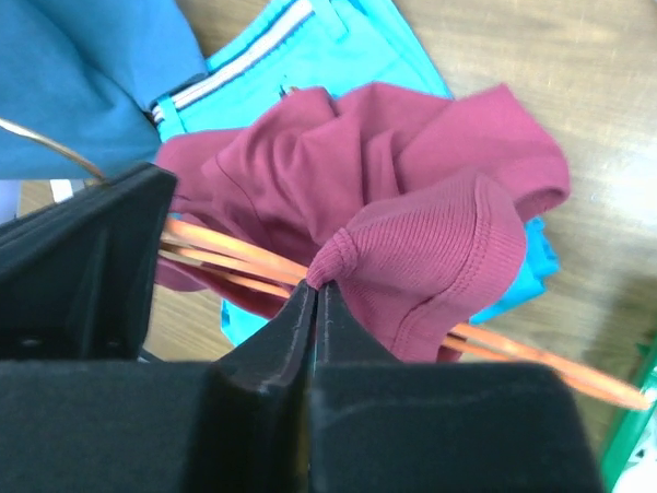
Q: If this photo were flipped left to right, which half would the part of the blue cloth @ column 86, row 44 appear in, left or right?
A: right
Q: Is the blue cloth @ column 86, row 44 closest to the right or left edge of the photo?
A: left
